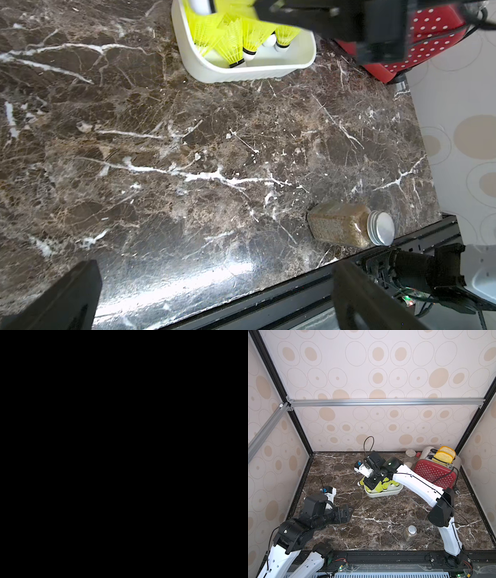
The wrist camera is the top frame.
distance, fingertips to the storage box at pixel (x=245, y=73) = 29.9cm.
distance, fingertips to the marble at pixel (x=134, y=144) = 25.0cm.
